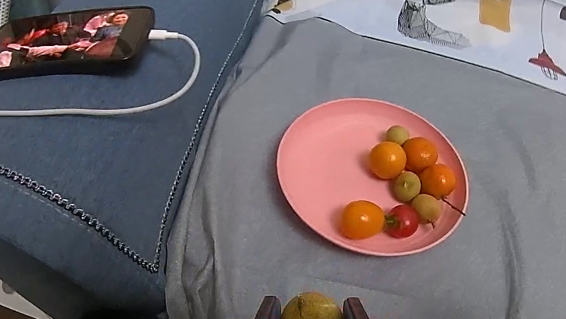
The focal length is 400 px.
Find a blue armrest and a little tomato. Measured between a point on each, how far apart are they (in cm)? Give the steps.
Blue armrest: at (110, 152), depth: about 25.3 cm
Little tomato: at (402, 220), depth: about 36.6 cm
Gap across the image: about 23.1 cm
Depth gap = 36.6 - 25.3 = 11.3 cm
Straight-line distance = sqrt(gap across the image^2 + depth gap^2) = sqrt(23.1^2 + 11.3^2) = 25.7 cm
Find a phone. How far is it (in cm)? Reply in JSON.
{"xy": [64, 39], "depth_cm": 25.6}
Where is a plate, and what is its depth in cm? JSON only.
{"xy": [318, 152], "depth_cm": 42.2}
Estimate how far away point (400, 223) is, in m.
0.366
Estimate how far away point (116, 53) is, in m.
0.256
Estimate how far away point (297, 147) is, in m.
0.415
